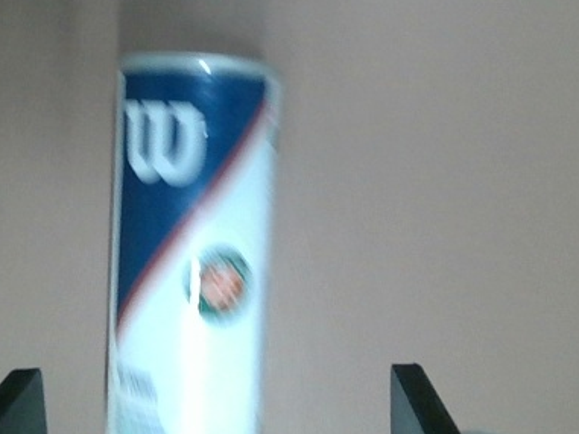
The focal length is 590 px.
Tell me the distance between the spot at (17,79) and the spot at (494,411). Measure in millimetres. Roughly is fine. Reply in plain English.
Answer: The direct distance between the spot at (17,79) and the spot at (494,411) works out to 324 mm.
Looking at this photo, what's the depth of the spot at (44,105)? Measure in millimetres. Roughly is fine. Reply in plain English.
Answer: From where the picture was taken, the spot at (44,105) is about 284 mm away.
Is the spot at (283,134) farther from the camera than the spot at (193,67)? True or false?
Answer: true
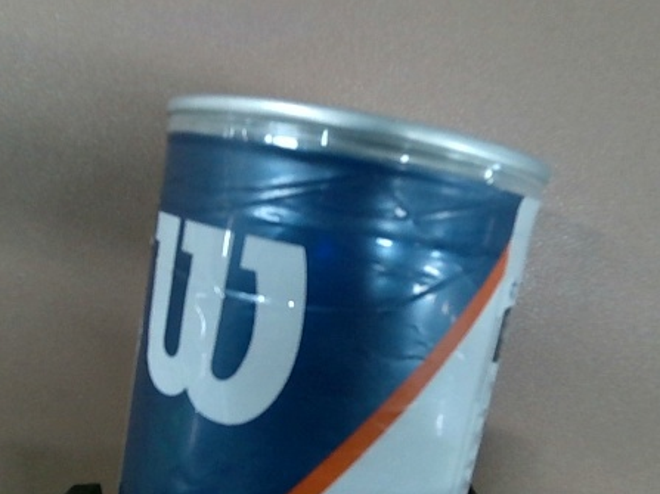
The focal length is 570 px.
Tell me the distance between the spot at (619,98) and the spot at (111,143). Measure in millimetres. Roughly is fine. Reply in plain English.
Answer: The direct distance between the spot at (619,98) and the spot at (111,143) works out to 133 mm.
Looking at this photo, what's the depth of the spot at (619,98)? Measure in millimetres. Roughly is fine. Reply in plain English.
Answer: From where the picture was taken, the spot at (619,98) is about 153 mm away.
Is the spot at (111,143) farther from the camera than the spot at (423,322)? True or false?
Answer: true
